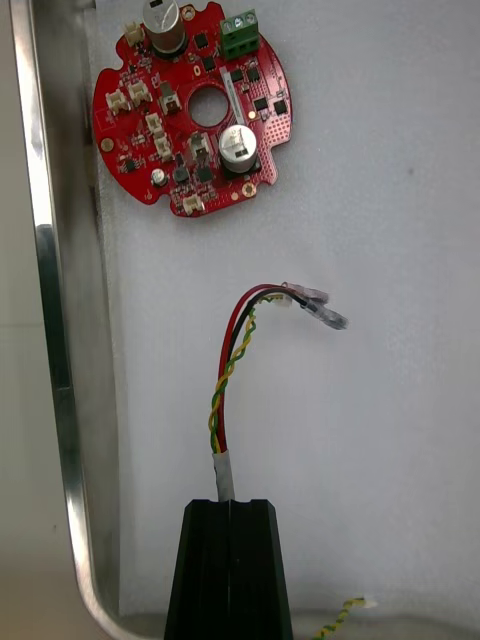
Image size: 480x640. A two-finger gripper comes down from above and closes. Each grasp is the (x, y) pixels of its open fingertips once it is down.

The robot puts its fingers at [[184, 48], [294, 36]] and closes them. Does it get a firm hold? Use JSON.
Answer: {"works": false, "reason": "blocked"}

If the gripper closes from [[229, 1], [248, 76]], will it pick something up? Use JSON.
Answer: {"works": true}

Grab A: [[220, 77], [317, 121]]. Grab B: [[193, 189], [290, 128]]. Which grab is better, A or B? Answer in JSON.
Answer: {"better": "B", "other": "misses"}

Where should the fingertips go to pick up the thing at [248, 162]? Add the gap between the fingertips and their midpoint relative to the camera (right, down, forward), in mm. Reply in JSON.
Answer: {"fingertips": [[198, 156], [279, 151]], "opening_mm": 36, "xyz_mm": [3, -74, 176]}

